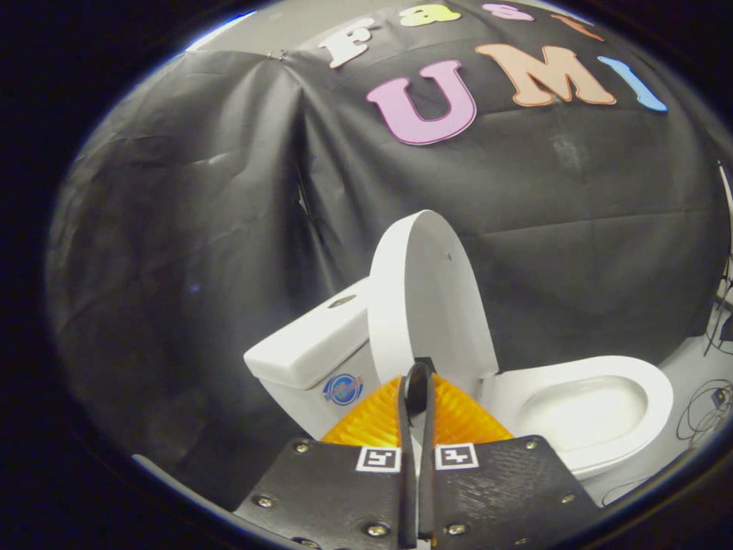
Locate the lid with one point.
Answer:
[431,298]

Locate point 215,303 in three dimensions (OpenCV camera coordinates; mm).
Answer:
(-328, 64, 464)

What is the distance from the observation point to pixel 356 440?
0.258 ft

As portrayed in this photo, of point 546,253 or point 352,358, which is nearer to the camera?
point 352,358

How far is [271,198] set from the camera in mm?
560

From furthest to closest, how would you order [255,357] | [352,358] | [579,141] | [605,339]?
[605,339]
[579,141]
[352,358]
[255,357]

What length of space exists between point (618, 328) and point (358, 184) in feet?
3.188

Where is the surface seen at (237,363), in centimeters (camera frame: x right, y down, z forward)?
(-28.8, 20.6, 45.6)

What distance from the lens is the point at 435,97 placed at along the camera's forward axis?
0.543 metres

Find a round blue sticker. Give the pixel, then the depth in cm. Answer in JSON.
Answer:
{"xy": [343, 388], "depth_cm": 23.0}

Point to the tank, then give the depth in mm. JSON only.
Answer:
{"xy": [312, 344], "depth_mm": 219}

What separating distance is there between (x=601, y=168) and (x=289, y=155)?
85.5 cm

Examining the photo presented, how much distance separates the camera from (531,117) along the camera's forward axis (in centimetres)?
43.4

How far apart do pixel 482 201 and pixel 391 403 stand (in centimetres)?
65.4

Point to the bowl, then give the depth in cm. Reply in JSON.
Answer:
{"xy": [587, 405], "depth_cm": 28.0}

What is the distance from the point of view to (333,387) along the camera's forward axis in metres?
0.221

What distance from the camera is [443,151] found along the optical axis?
60.9cm

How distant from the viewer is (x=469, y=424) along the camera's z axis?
8.0 centimetres

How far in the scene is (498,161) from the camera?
0.540 m

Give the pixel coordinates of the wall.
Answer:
(190, 252)

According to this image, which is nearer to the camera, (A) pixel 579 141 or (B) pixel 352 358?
(B) pixel 352 358

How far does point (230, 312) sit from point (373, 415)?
1.575 ft
